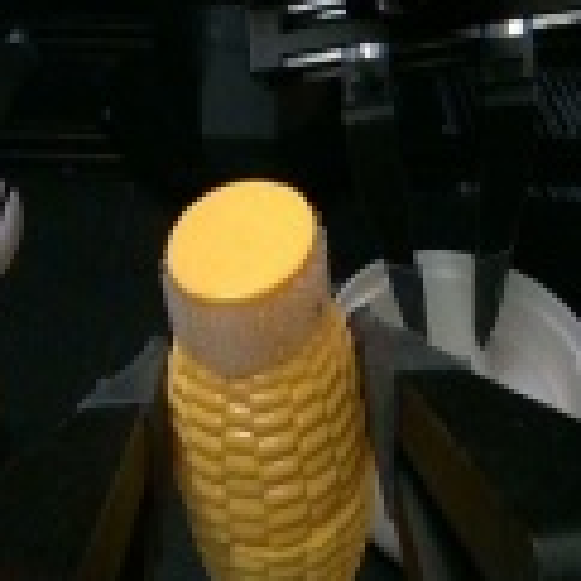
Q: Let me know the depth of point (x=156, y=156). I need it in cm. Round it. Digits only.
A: 58
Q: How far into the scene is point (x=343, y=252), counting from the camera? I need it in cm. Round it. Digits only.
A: 53
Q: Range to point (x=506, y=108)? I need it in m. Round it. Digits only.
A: 0.28
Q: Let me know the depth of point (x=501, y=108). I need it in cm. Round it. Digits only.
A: 28
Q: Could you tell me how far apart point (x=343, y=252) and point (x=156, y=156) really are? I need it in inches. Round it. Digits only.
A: 6
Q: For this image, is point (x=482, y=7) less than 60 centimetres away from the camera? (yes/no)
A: Yes
